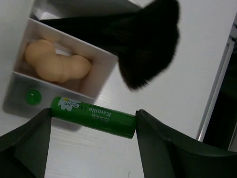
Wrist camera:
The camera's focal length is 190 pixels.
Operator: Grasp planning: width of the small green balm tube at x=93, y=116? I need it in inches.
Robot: 0.7
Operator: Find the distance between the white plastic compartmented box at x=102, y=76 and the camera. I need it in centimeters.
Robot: 21.5
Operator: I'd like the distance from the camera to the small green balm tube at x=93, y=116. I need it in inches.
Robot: 5.4
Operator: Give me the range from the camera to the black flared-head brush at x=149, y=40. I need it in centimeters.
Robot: 15.5
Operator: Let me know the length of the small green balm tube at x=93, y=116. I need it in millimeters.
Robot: 65
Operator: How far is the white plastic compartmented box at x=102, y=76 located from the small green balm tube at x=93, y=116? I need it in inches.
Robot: 3.3
